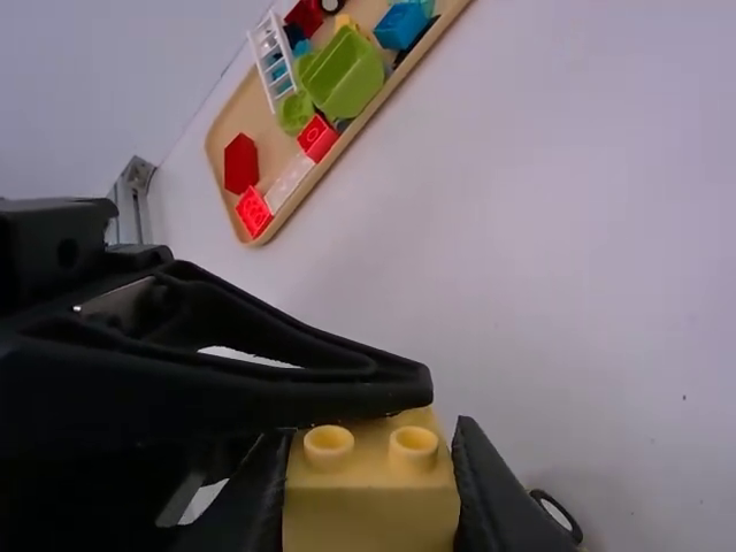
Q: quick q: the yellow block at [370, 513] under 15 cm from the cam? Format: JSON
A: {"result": true}
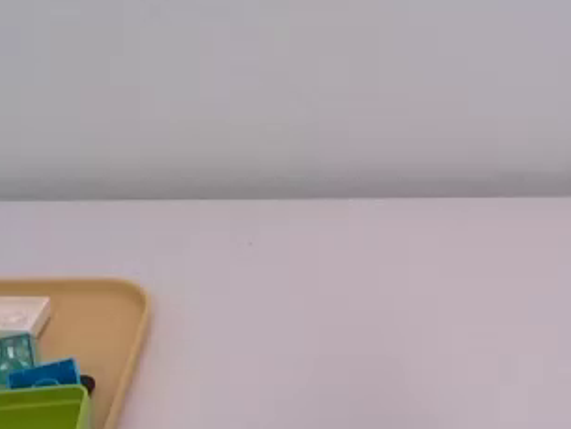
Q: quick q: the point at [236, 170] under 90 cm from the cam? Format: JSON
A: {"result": true}
